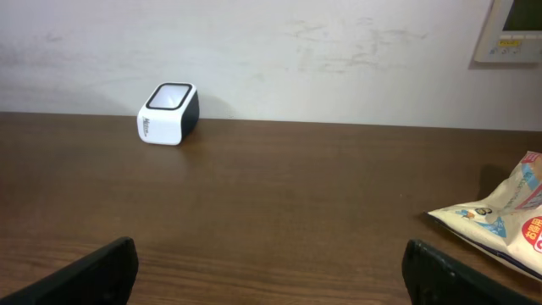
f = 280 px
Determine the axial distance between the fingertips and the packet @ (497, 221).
approx. 6.8 inches

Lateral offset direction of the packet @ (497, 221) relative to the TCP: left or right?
right

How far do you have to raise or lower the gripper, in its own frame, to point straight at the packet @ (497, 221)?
4.9 inches down

